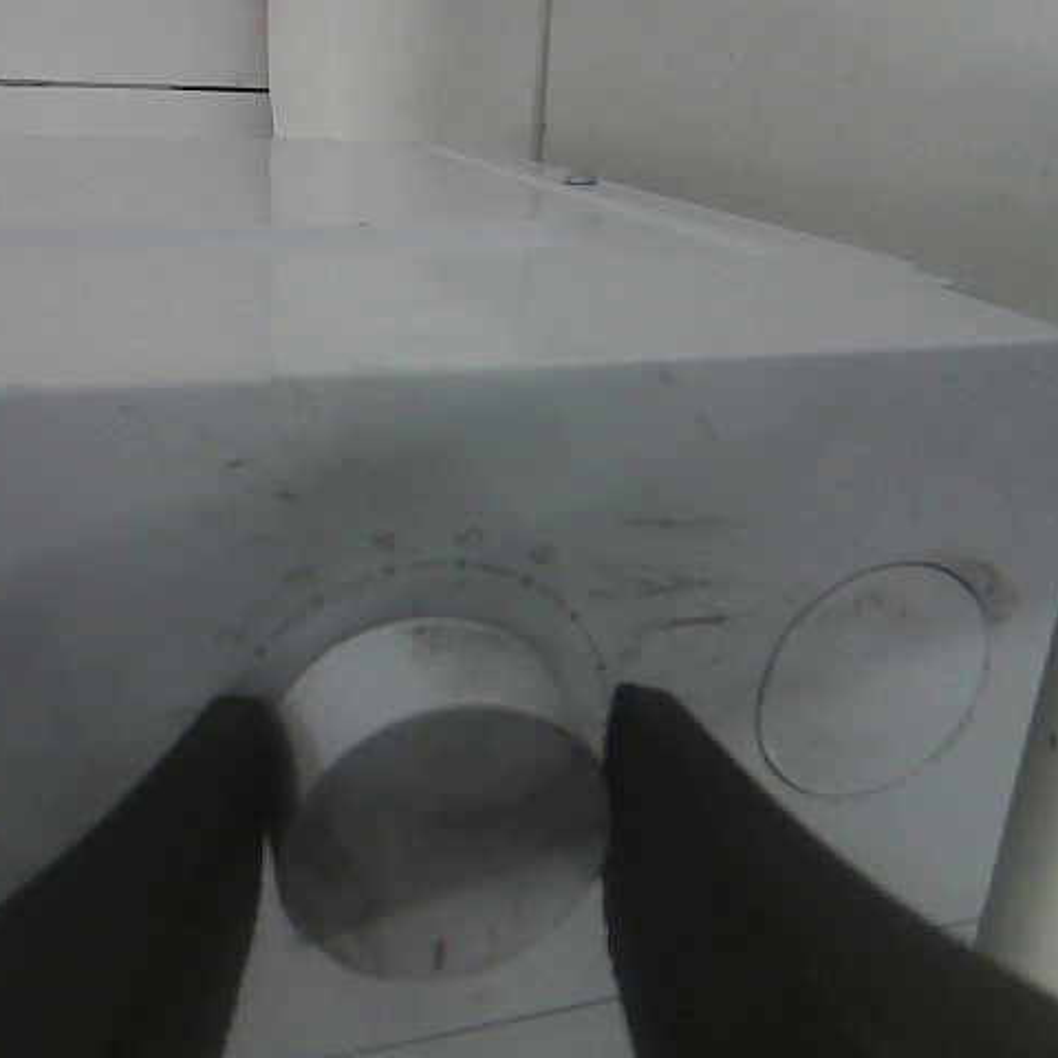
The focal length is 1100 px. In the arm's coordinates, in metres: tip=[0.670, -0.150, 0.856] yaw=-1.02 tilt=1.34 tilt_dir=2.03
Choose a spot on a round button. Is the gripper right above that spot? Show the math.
Round button: pixel (873, 677)
Spot straight below the gripper: (432, 772)
Gap right in the picture ≈ -0.011 m (measured in the arm's xy plane; from this camera angle, the point appears right of the landing spot)
Gap up in the picture ≈ -0.001 m
Picture right, in the arm's axes = (cos(yaw), sin(yaw)) = (cos(-1.02), sin(-1.02)) = (0.523, -0.852)
Picture up, in the arm's axes = (-sin(yaw), cos(yaw)) = (0.852, 0.523)
Move = gap right × picture right + gap up × picture up = -0.011 × (0.523, -0.852) + (-0.001) × (0.852, 0.523) = (-0.007, 0.009) m
New position = tip + move = (0.670, -0.150) + (-0.007, 0.009) = (0.663, -0.141) m
Distance to move = √((-0.007)² + 0.009²) = 0.011 m
Lined up (within 0.02 m)? 0.011 < 0.02, so yes
